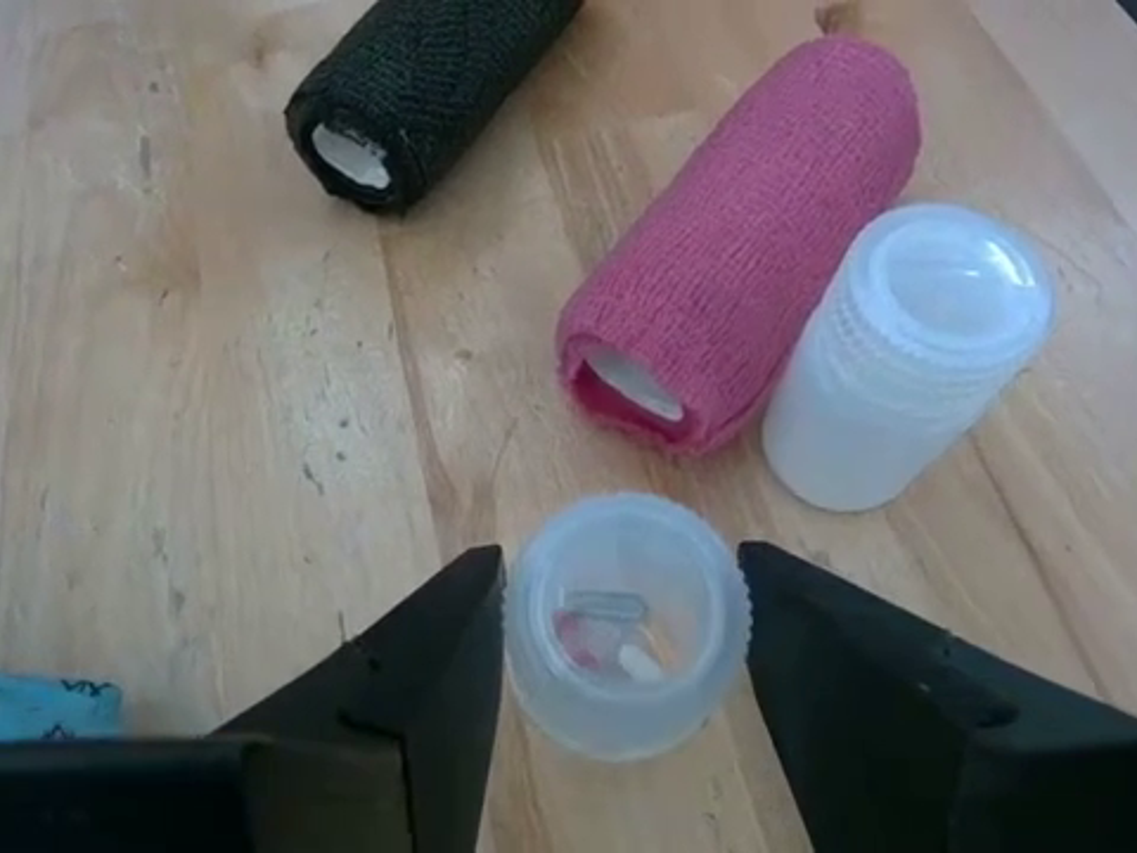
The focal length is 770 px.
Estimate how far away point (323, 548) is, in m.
0.162
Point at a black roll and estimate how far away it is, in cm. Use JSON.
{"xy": [427, 72], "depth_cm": 18.2}
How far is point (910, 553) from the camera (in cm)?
15.9
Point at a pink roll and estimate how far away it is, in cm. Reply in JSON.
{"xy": [747, 238], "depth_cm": 15.3}
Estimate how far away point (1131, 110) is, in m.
0.213
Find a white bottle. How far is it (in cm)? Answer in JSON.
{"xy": [901, 356], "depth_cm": 11.6}
